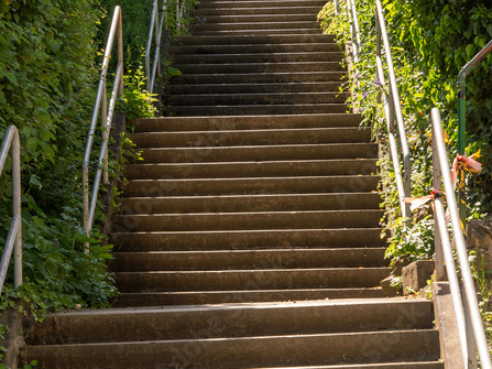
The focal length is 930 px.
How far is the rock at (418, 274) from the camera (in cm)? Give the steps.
Endpoints: (417, 260), (417, 291)
Actual span ≈ 18.3 cm
Span in pixels = 291 - 260 = 31 px
Depth = focal length × actual span / span in pixels = 930 × 18.3 / 31 = 549.0 cm
